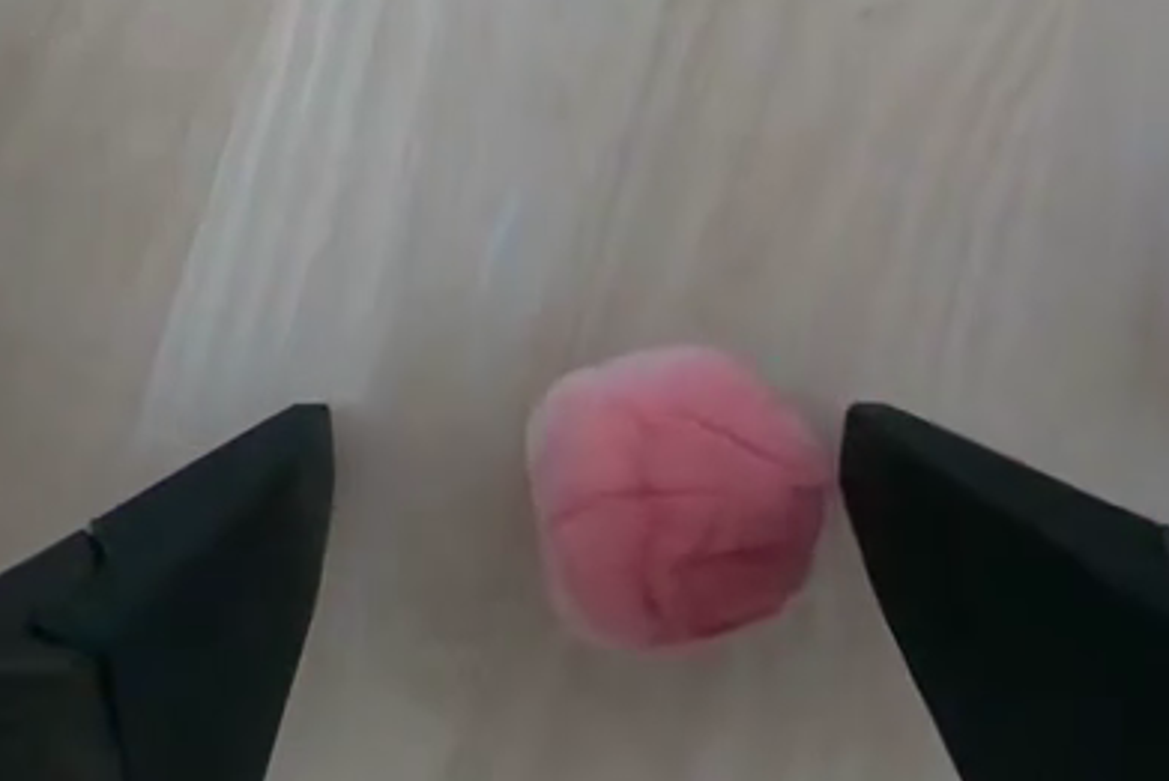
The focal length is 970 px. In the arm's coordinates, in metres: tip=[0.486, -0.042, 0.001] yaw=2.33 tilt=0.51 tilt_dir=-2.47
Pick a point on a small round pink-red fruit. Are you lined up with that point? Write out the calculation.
Small round pink-red fruit: pixel (680, 498)
Where the gripper would land: (596, 455)
Error right in the picture: about 0.007 m
Error up in the picture: about -0.004 m
Picture right, in the arm's axes = (cos(yaw), sin(yaw)) = (cos(2.33), sin(2.33)) = (-0.688, 0.725)
Picture up, in the arm's axes = (-sin(yaw), cos(yaw)) = (-0.725, -0.688)
Move = error right * picture right + error up * picture up = 0.007 * (-0.688, 0.725) + (-0.004) * (-0.725, -0.688) = (-0.002, 0.008) m
Target = tip + move = (0.486, -0.042) + (-0.002, 0.008) = (0.484, -0.034) m
Length of the move = sqrt((-0.002)^2 + 0.008^2) = 0.008 m
Lined up (within 0.02 m)? 0.008 < 0.02, so yes
